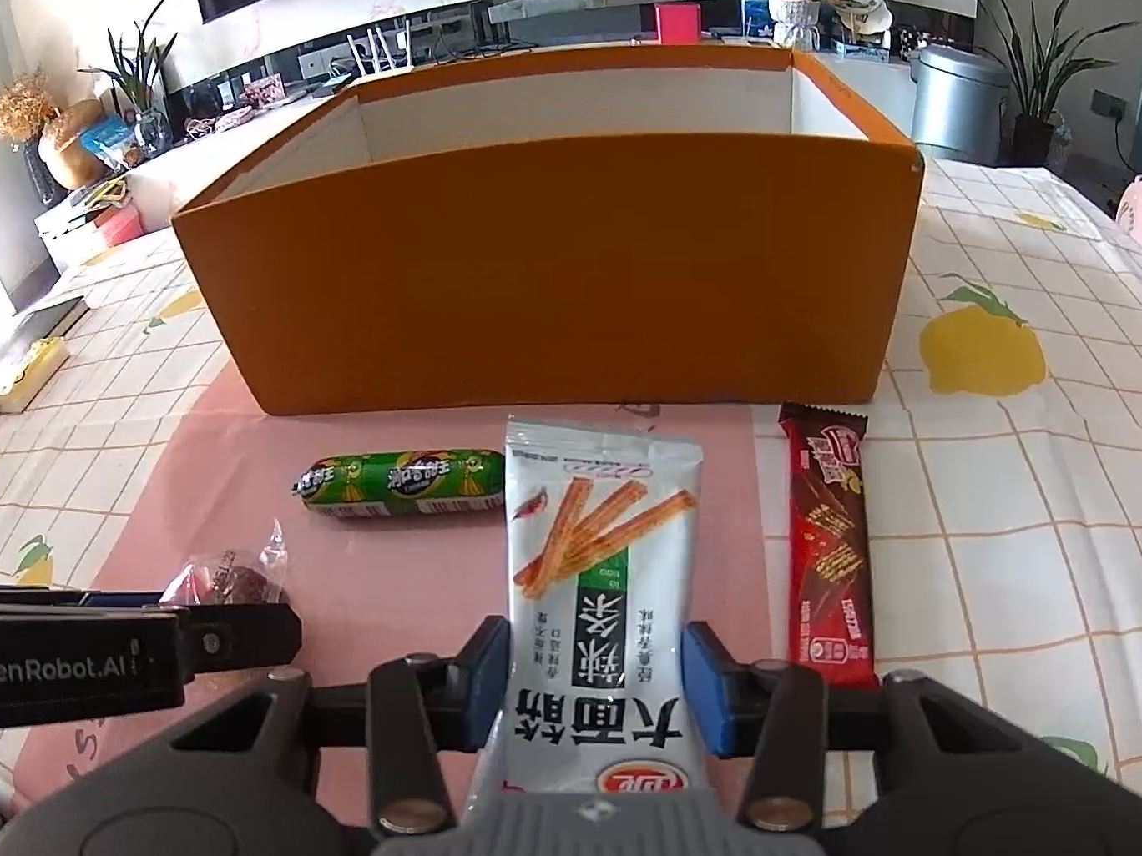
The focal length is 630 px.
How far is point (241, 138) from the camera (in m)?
1.430
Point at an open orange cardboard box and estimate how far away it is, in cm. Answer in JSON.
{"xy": [558, 275], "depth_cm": 21.4}
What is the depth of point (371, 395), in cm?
26.3
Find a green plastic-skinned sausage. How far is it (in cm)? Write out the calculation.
Pixel: (400, 481)
Endpoints: (397, 452), (400, 517)
Span in the image = √((400 - 397)² + (517 - 452)²) = 65 px
Actual span ≈ 2.4 cm
Depth = focal length · actual span / span in the image = 630 · 2.4 / 65 = 23.3 cm
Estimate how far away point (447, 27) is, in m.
1.428
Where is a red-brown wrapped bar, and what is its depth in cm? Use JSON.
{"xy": [830, 542], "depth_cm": 18.9}
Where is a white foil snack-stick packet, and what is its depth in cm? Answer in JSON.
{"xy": [598, 559], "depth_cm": 15.2}
